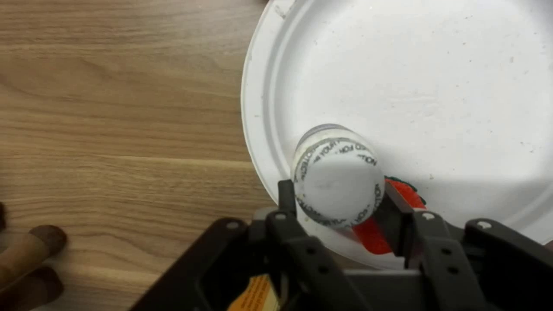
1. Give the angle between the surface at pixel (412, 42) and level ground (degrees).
About 3°.
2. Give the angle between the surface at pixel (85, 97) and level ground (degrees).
About 0°.
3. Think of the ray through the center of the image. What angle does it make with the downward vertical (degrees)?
About 17°.
